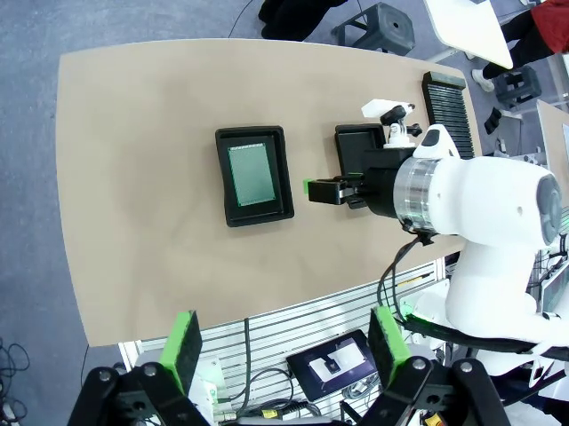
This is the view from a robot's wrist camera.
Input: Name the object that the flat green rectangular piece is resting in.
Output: A black tray
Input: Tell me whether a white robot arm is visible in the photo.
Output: Yes, a white robot arm is visible on the right side.
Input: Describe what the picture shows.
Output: A view from above a tan table shows black trays, a black slotted rack and a white robot arm, with green-tipped gripper fingers at the bottom edge and people partly visible in the background.
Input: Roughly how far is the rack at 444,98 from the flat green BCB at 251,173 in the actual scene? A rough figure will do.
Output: Straight line: 65 centimetres.
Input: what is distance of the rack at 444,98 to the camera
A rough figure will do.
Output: Maybe 84 centimetres.
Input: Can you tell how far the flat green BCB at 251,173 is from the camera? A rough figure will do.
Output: 64 centimetres.
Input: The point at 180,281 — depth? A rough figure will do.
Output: Estimated at 59 centimetres.
